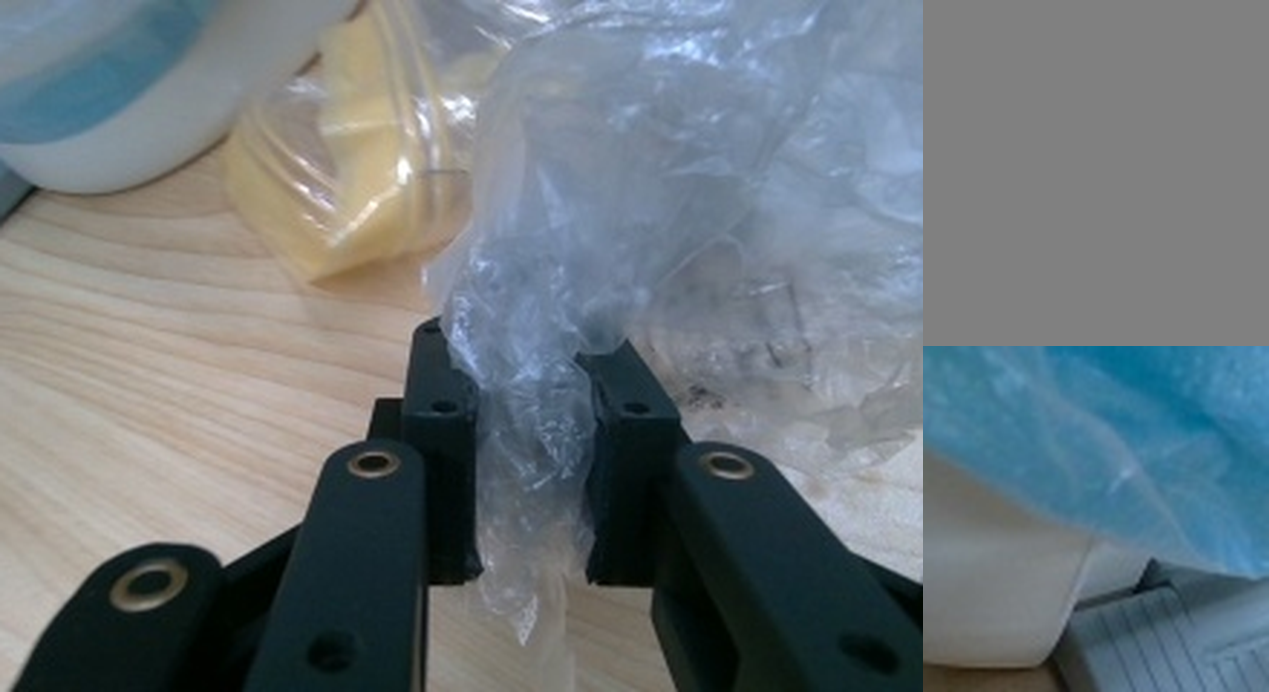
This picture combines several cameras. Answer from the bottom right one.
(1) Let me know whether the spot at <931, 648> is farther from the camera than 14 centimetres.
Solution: no
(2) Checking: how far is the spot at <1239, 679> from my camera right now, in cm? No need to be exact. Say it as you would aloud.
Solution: ten centimetres
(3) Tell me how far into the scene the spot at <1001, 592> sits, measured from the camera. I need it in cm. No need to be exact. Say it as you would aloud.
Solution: nine centimetres
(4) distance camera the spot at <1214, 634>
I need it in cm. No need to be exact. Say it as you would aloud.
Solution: ten centimetres
